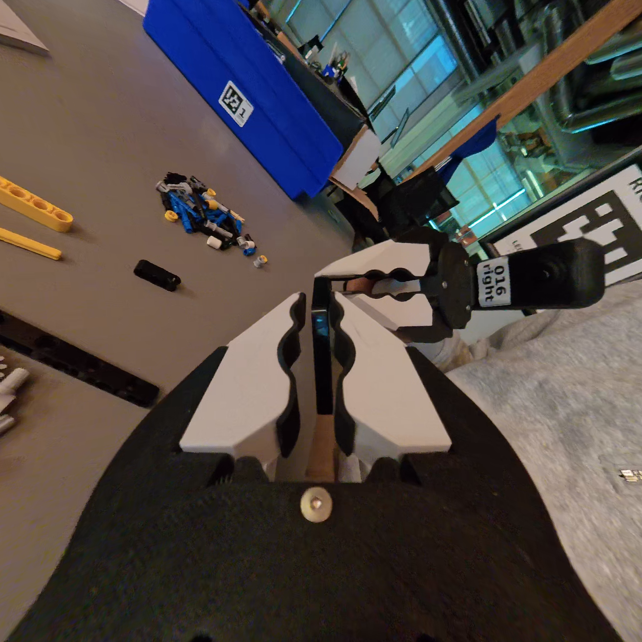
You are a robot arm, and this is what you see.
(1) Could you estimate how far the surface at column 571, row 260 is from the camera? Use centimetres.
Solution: 17.0 centimeters
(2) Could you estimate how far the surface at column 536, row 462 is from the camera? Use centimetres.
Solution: 19.0 centimeters
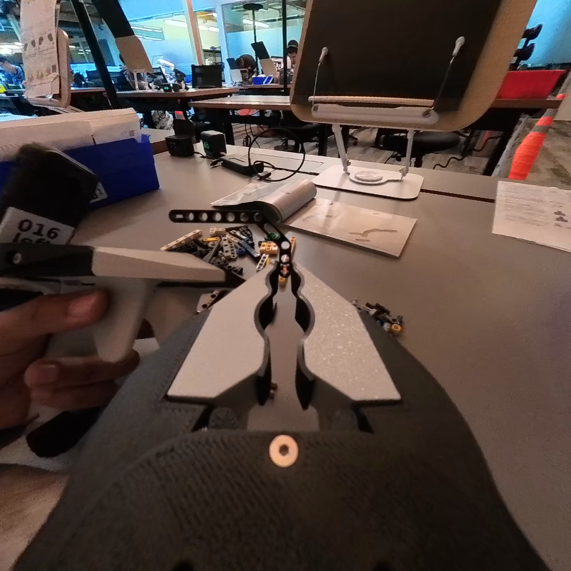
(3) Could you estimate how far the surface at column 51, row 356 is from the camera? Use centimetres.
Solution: 14.7 centimeters
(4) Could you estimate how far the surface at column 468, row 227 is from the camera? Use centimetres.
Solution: 38.2 centimeters
